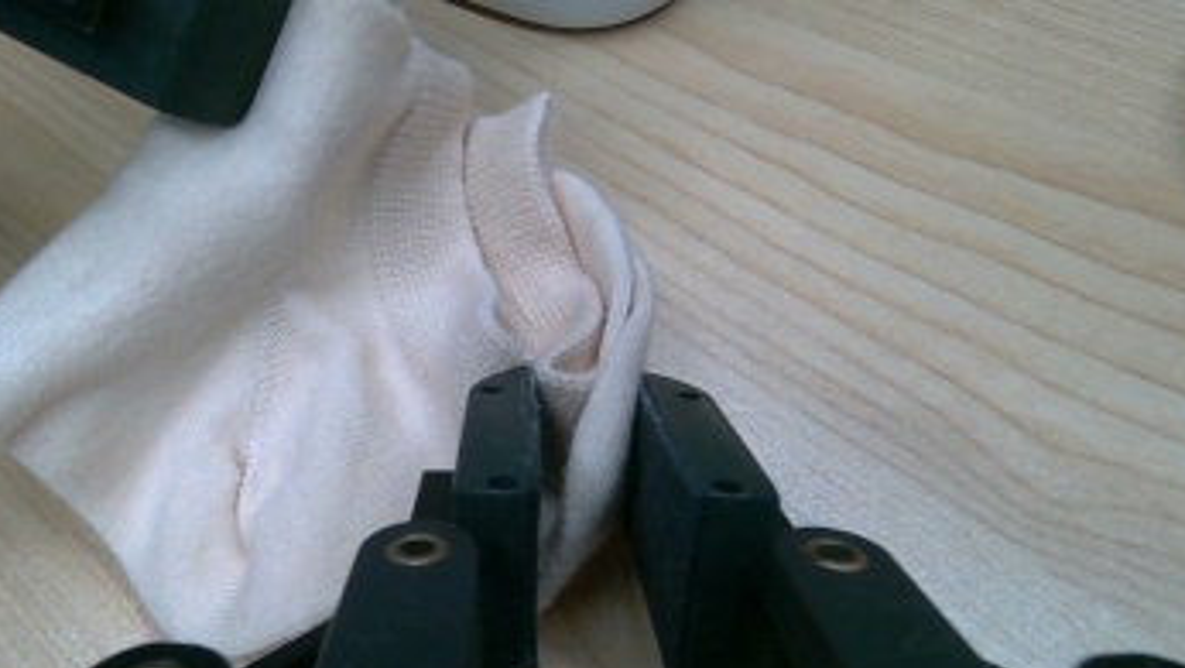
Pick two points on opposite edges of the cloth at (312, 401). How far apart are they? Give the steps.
Physical size ≈ 8.4 cm
Edge pixels: (134, 586), (549, 158)
Size in pixels = √((549 - 134)² + (586 - 158)²) = 596 px
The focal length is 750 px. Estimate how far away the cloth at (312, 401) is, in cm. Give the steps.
Depth = focal length · physical size / size in pixels = 750 · 8.4 / 596 = 10.6 cm
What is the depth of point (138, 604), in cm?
10.4
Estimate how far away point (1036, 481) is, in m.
0.109
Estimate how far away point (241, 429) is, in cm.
10.4
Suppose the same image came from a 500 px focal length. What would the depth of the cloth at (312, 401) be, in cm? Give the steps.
Depth = focal length · physical size / size in pixels = 500 · 8.4 / 596 = 7.0 cm
